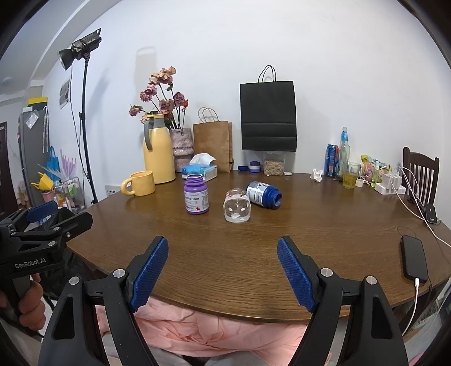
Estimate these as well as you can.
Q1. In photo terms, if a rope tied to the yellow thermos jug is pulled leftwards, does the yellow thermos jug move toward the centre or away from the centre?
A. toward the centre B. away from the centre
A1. B

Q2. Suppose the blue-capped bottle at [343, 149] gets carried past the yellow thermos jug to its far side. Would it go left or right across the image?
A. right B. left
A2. B

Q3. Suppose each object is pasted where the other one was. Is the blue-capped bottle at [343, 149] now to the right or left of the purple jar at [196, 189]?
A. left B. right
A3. A

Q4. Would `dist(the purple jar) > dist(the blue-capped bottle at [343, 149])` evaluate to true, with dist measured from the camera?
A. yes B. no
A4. B

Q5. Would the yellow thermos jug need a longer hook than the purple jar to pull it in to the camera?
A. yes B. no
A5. A

